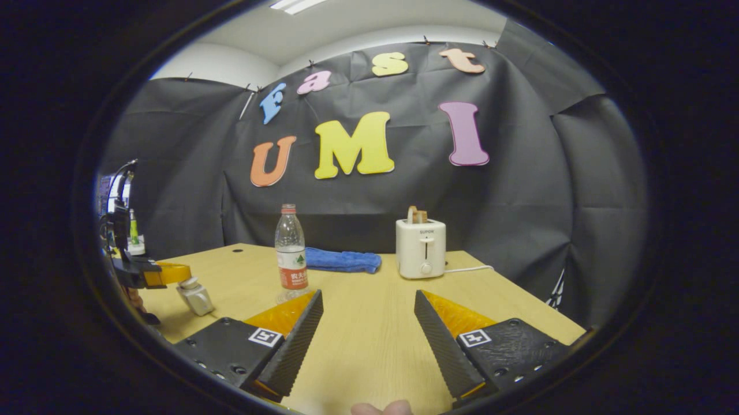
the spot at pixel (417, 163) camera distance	65 centimeters
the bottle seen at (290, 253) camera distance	33 centimeters
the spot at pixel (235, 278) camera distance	42 centimeters
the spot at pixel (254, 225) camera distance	90 centimeters
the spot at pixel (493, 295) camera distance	31 centimeters
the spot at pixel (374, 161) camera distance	70 centimeters
